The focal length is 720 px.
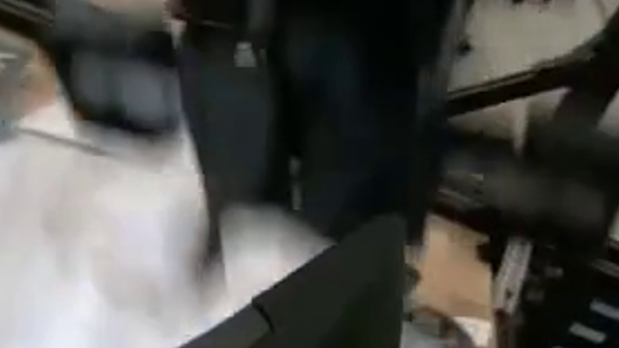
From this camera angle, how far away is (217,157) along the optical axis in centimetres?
21.1

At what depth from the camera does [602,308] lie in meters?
0.799

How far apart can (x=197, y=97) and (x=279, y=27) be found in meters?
0.031

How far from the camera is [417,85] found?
0.202 m

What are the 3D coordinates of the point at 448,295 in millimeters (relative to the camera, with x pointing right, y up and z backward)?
(134, -116, -690)

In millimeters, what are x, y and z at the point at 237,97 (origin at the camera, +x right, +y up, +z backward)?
(-19, 22, -210)

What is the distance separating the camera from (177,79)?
0.767 ft

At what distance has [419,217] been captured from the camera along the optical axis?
0.679 ft

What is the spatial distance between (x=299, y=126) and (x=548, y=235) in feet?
0.269

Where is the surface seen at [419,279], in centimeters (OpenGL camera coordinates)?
(10.7, -10.1, -69.3)

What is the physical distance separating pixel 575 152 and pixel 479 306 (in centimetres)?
52.4

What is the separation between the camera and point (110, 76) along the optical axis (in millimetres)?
242

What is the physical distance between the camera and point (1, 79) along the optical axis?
675 millimetres

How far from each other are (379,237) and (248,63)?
0.123 m

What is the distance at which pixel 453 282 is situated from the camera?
70.7cm

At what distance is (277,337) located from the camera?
7.1cm
